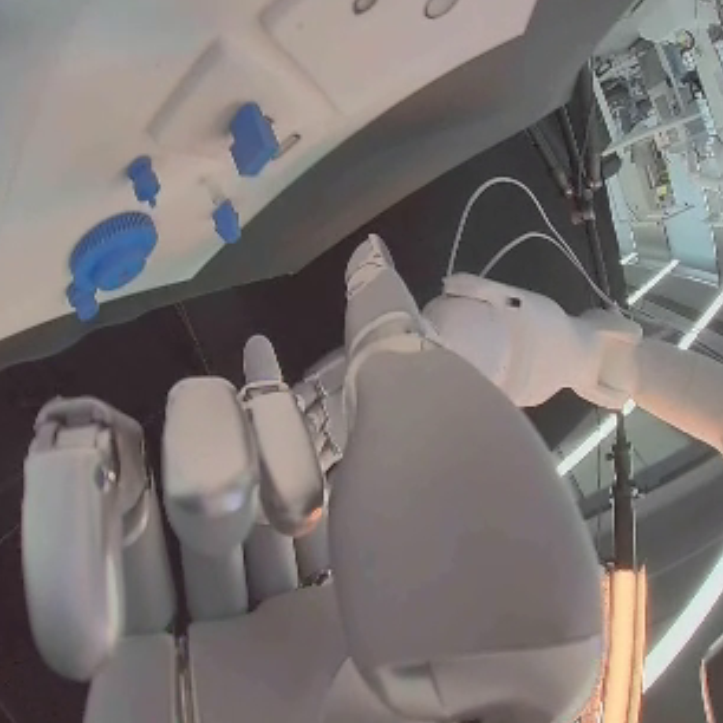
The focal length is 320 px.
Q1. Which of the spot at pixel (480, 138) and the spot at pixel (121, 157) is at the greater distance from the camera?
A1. It's the spot at pixel (480, 138).

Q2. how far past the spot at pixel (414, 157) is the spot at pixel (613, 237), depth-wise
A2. by 69.4 centimeters

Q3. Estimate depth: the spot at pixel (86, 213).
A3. I'd say 12.8 centimeters.

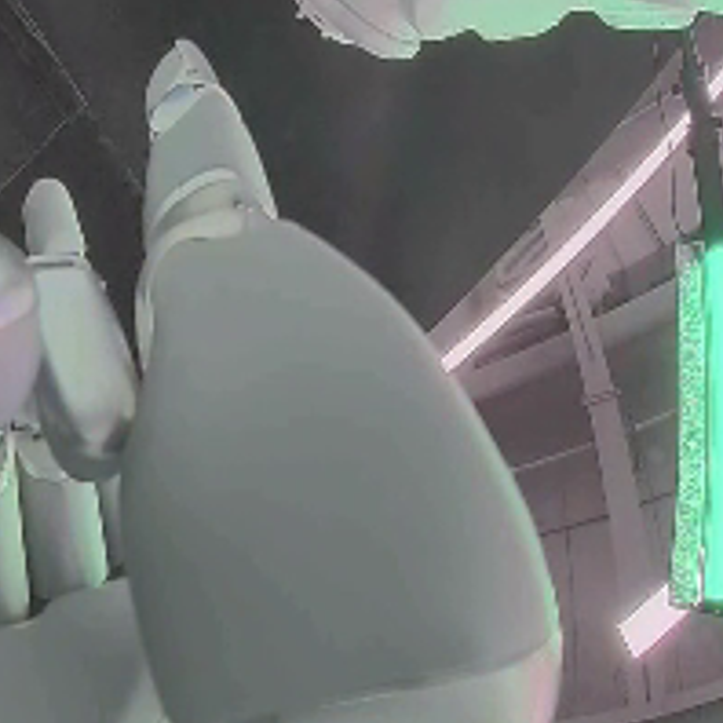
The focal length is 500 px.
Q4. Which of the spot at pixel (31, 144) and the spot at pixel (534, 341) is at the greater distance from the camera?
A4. It's the spot at pixel (534, 341).

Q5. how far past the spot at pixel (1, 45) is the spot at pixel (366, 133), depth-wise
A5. by 47.6 centimeters

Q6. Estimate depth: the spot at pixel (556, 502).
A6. I'd say 273.6 centimeters.

